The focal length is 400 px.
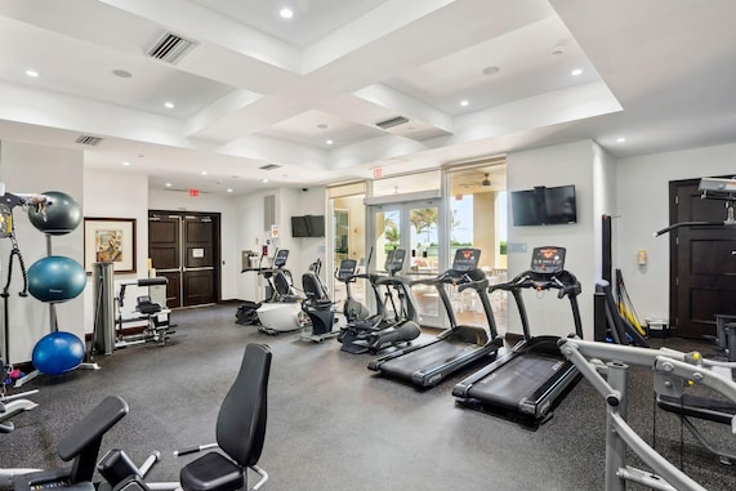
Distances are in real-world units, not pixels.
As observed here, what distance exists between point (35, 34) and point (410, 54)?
328cm

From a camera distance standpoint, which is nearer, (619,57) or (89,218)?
(619,57)

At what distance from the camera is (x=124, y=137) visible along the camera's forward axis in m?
5.25

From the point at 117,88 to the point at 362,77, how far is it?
303 cm

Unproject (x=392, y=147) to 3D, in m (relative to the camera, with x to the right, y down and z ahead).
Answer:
(0.41, -1.64, 6.64)

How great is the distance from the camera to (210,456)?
207 cm

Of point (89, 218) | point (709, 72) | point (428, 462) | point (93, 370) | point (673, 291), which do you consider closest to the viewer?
point (428, 462)

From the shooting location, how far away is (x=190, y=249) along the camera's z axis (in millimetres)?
10288

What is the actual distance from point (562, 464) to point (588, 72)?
3.92m

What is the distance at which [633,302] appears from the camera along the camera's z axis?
21.5 feet

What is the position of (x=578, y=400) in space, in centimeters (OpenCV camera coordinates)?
(209, 154, 392)

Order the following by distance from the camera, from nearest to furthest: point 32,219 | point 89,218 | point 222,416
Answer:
point 222,416 → point 32,219 → point 89,218

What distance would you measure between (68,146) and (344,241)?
5.38m

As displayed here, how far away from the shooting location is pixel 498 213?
31.5 feet

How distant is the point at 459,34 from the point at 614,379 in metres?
2.54

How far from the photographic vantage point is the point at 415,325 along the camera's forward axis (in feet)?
19.9

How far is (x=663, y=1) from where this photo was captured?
248 centimetres

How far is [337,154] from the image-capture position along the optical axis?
25.0ft

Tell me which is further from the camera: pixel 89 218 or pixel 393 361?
pixel 89 218

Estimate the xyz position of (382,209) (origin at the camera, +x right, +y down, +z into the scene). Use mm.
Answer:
(298, -757, 8313)

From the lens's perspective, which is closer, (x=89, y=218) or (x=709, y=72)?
(x=709, y=72)

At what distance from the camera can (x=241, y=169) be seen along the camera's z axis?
7.43 metres

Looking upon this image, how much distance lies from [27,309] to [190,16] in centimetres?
459
